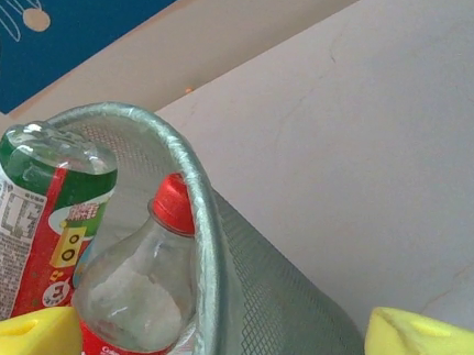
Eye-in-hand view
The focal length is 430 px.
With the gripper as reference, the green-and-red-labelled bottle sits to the left.
